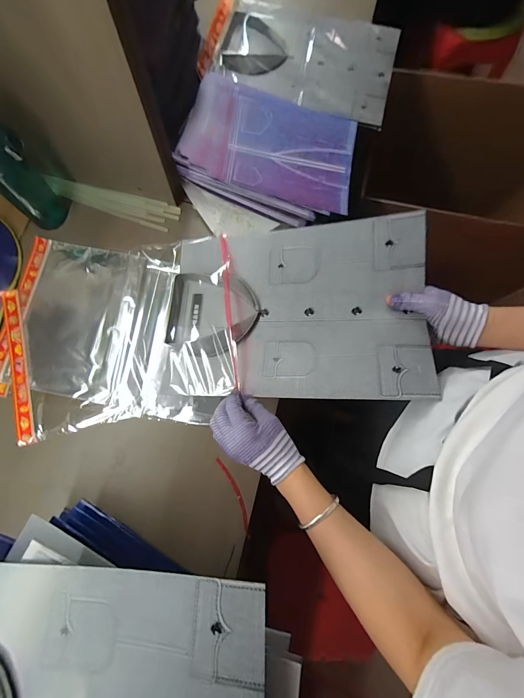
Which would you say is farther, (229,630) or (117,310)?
(117,310)

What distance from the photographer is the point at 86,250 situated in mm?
618

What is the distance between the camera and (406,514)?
359 mm

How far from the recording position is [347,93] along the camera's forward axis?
28.07 inches

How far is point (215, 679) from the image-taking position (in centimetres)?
27.0

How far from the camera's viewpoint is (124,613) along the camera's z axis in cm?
30.2

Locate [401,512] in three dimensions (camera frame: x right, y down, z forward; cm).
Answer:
(15.7, 18.9, 36.3)

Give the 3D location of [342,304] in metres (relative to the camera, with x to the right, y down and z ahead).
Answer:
(0.119, -0.066, 0.484)

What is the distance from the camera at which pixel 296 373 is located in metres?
0.450

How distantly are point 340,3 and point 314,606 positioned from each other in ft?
6.083

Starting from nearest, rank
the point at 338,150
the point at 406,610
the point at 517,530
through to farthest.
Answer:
the point at 517,530, the point at 406,610, the point at 338,150

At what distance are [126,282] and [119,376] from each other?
0.618 feet

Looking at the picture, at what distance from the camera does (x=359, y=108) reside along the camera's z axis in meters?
0.716

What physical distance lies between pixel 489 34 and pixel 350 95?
3.139ft

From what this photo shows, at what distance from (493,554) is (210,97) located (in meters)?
0.806

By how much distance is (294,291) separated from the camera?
503 millimetres

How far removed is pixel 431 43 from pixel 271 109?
0.988 meters

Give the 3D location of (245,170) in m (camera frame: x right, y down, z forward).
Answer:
(-0.036, -0.345, 0.613)

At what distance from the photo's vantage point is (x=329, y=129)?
2.143ft

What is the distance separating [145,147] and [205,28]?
3.377 feet

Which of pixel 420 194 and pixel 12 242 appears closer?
pixel 12 242

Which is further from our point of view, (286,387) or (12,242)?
(12,242)

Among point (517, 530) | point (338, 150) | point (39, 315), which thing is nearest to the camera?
point (517, 530)
